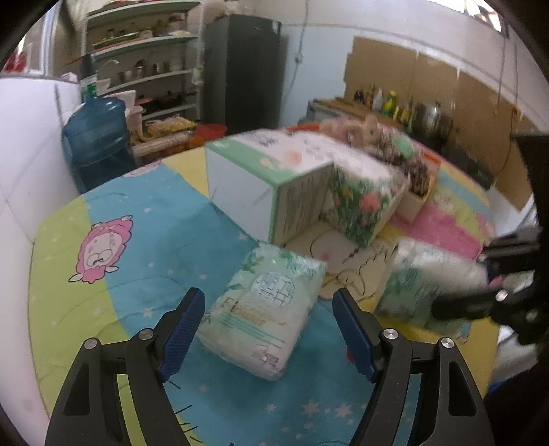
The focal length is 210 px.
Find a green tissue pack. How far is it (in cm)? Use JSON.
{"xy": [264, 312], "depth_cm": 10.6}
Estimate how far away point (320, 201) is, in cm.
18.2
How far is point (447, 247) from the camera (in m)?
0.20
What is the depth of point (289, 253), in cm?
13.4
